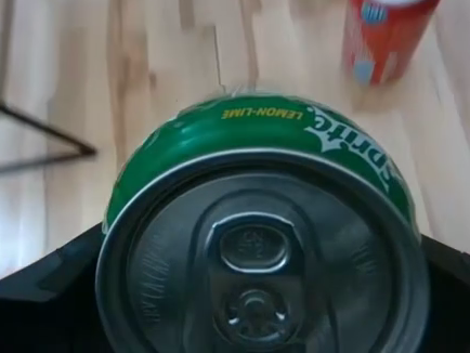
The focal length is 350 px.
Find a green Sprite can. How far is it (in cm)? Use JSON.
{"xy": [261, 259], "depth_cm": 6.7}
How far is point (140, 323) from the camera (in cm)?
7.2
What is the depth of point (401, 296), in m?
0.065
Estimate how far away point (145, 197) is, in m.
0.066
